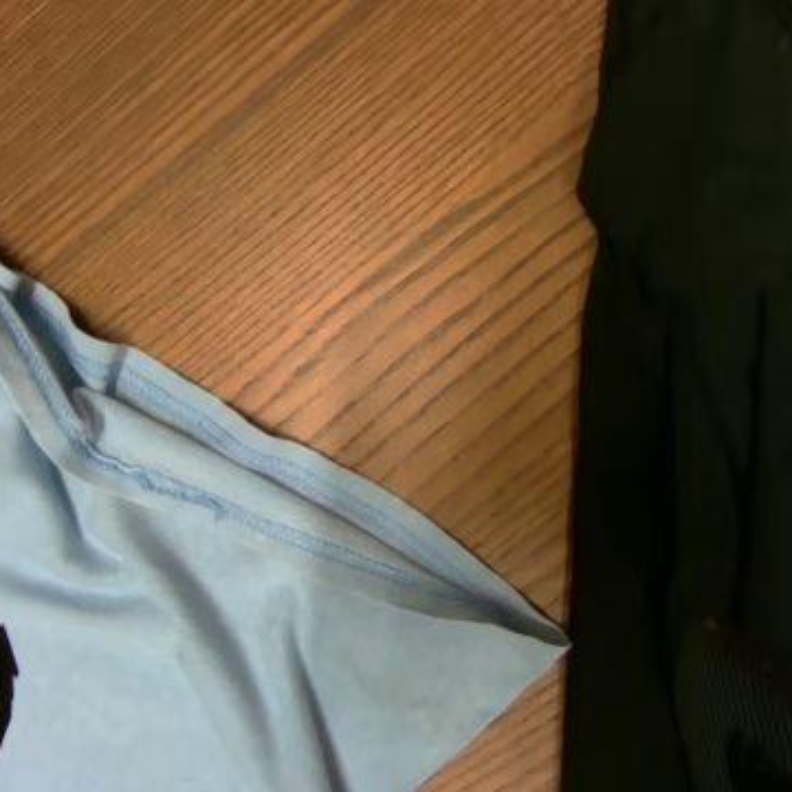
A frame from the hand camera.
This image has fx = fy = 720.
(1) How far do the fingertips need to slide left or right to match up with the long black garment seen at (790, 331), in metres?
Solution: 0.157 right
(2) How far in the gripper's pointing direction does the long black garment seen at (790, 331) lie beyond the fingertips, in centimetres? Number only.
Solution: 16.6
